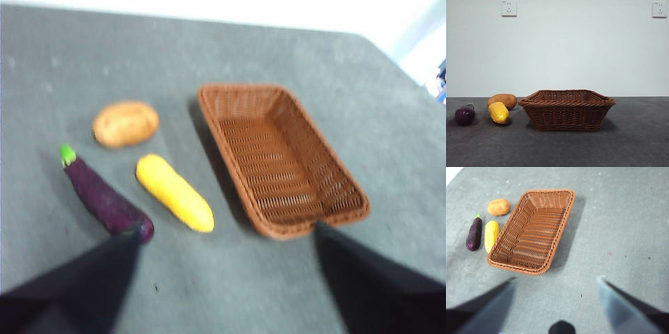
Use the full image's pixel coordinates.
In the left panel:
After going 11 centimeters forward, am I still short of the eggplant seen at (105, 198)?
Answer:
yep
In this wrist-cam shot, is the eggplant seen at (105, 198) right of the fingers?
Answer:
nope
